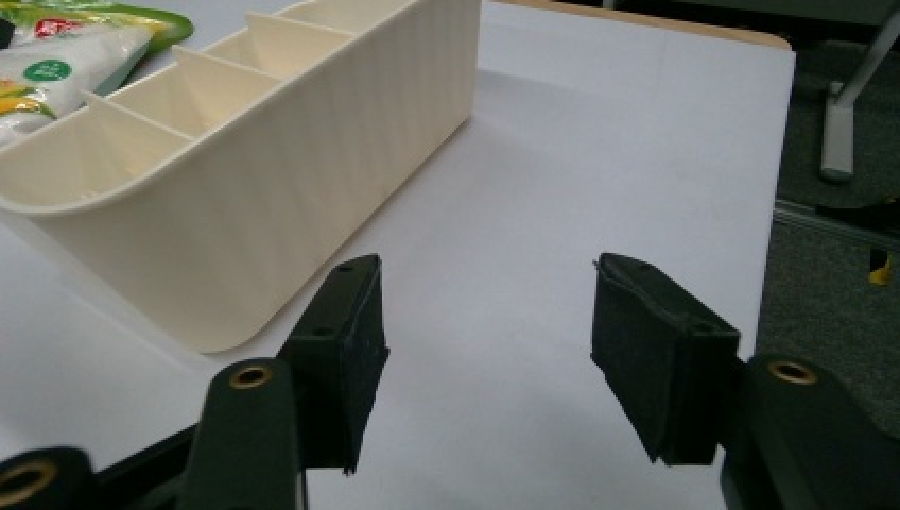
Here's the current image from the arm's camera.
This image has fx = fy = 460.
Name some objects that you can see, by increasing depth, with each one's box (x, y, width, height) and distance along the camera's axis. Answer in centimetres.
- white plastic organizer box: [0, 0, 480, 353]; 13.5 cm
- plastic food package: [0, 0, 193, 147]; 31.7 cm
- gray metal leg: [819, 0, 81, 183]; 120.2 cm

